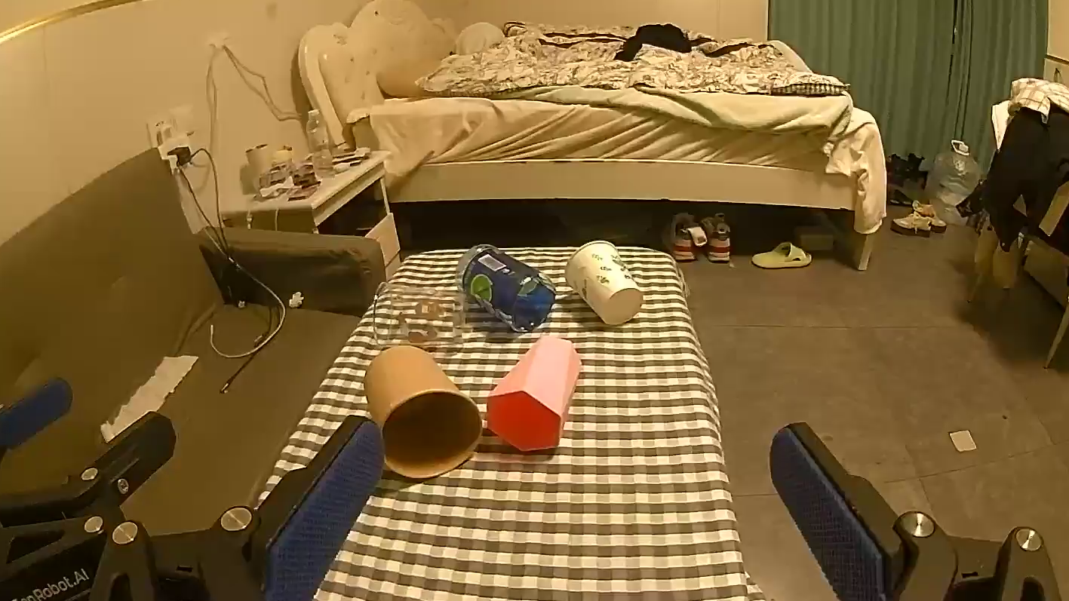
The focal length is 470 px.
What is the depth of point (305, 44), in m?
1.294
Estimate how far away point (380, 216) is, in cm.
154.6
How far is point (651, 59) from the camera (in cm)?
172.7
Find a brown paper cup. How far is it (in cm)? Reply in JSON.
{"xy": [430, 422], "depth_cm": 39.0}
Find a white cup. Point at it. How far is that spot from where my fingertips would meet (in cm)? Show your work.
Where the fingertips would meet: at (583, 415), depth ≈ 12.9 cm
White cup: at (598, 273), depth ≈ 51.6 cm
Forward = object depth - fingertip depth = 51.6 - 12.9 = 38.7 cm
Right of the fingertips ≈ 2.0 cm
Down from the fingertips ≈ -5.2 cm
Straight-line distance = √(forward² + right² + down²) = √(38.7² + 2.0² + (-5.2)²) = 39.1 cm
